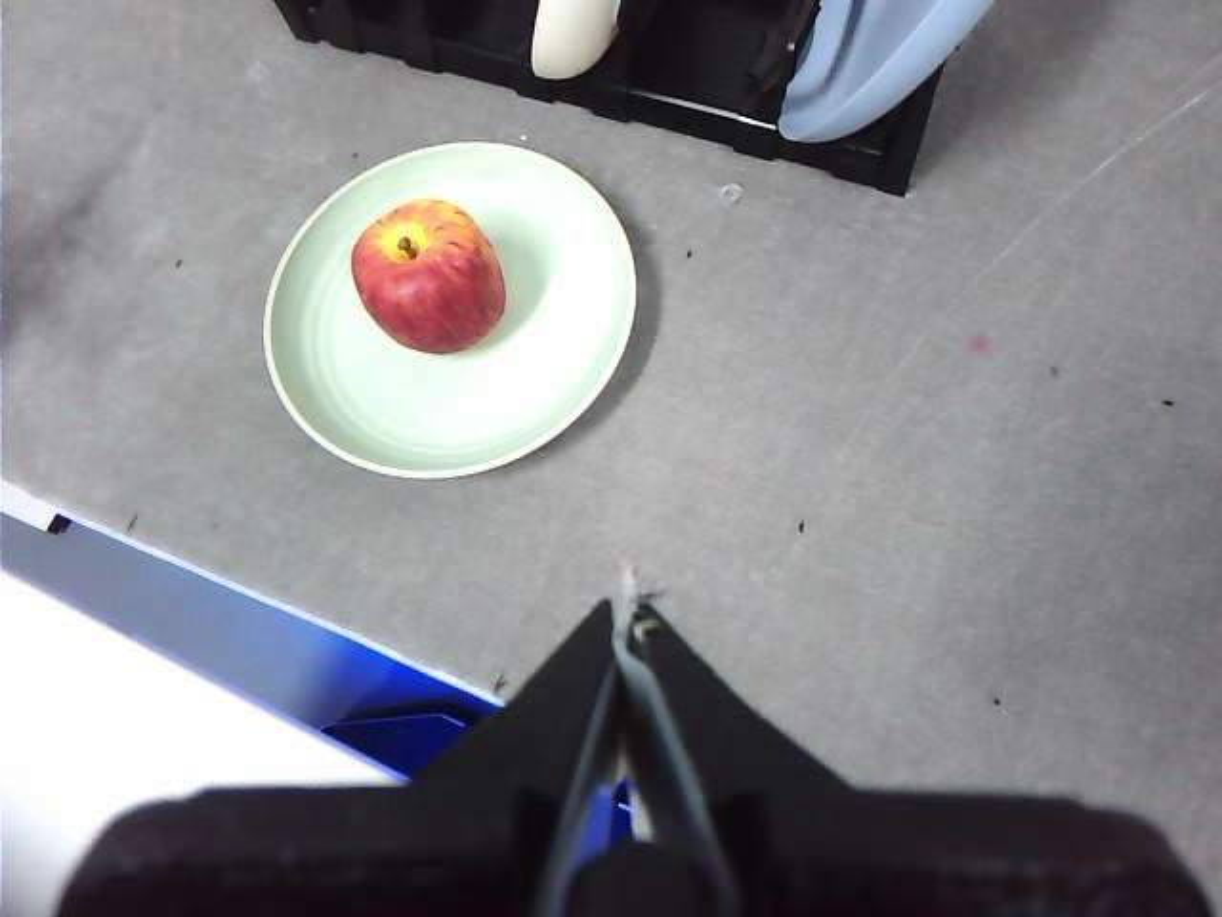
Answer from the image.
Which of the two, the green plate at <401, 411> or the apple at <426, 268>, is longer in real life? green plate
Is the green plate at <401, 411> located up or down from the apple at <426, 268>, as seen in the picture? down
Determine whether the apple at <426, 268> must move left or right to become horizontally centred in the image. right
